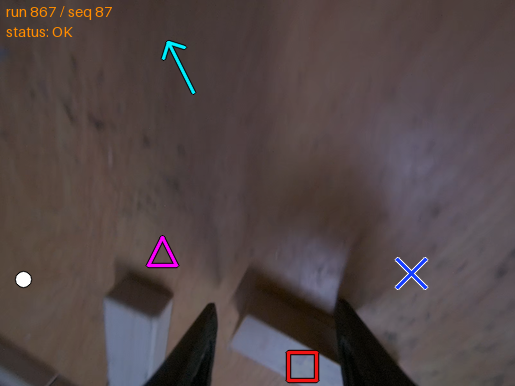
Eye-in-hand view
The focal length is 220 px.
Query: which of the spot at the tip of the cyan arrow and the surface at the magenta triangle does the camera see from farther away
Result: surface at the magenta triangle
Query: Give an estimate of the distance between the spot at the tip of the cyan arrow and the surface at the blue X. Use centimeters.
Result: 10.7
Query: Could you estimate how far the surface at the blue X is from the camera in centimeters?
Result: 7.4
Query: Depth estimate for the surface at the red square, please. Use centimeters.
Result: 8.5
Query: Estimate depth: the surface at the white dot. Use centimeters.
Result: 14.9
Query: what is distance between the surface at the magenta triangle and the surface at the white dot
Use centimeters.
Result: 11.9
